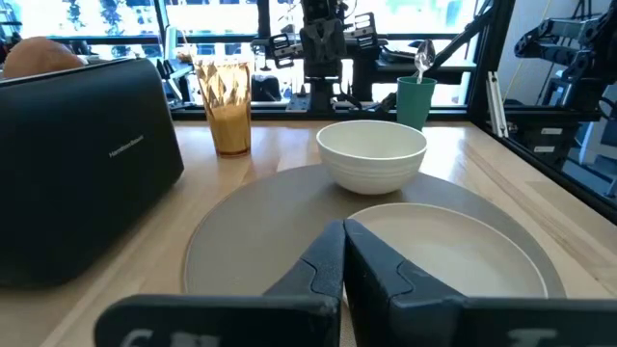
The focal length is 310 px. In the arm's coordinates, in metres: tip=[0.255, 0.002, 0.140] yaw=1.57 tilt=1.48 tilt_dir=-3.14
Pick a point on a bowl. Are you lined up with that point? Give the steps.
Bowl: pixel (371, 149)
Where the gripper would land if lowered straight down: below the picture
Gap right in the picture ≈ 0.085 m
Gap up in the picture ≈ 0.385 m
Picture right, in the arm's axes = (cos(yaw), sin(yaw)) = (cos(1.57), sin(1.57)) = (0.001, 1.000)
Picture up, in the arm's axes = (-sin(yaw), cos(yaw)) = (-1.000, 0.001)
Move = gap right × picture right + gap up × picture up = 0.085 × (0.001, 1.000) + 0.385 × (-1.000, 0.001) = (-0.385, 0.085) m
Goal = tip + move = (0.255, 0.002) + (-0.385, 0.085) = (-0.130, 0.087) m
Length of the move = √((-0.385)² + 0.085²) = 0.394 m
Lined up (within 0.02 m)? 0.394 ≥ 0.02, so no
